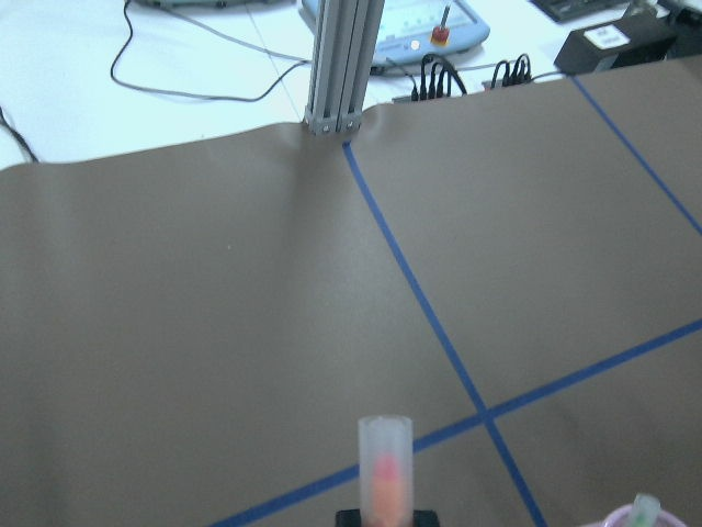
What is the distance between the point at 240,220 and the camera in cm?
54.9

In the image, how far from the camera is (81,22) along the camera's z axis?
2.761 ft

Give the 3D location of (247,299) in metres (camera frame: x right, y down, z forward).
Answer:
(-0.102, 0.033, 0.500)

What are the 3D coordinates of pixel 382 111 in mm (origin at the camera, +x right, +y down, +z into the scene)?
(41, -203, 671)

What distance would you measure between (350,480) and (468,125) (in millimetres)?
477

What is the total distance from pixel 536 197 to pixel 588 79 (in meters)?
0.283

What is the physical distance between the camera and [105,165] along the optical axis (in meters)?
0.560

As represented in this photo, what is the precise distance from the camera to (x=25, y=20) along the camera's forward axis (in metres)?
0.825

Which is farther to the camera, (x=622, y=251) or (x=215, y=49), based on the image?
(x=215, y=49)

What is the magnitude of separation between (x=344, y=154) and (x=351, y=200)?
0.071 meters

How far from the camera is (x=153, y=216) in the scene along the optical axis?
534 mm

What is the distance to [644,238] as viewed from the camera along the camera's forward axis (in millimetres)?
623

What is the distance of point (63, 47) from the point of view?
0.805 meters

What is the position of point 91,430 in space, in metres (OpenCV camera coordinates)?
(-0.212, 0.135, 0.416)

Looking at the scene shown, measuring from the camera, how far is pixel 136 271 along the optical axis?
0.499m

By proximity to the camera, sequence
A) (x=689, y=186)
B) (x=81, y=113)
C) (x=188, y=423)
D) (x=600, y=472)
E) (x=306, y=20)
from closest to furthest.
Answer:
(x=188, y=423), (x=600, y=472), (x=689, y=186), (x=81, y=113), (x=306, y=20)

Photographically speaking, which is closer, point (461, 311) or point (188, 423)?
point (188, 423)

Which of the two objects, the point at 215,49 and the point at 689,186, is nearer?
the point at 689,186

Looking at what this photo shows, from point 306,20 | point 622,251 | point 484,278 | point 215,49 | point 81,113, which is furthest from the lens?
point 306,20

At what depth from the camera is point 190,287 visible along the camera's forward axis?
49.8cm

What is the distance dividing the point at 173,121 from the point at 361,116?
30.5 centimetres

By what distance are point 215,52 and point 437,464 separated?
2.407 ft

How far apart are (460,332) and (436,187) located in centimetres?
19.2
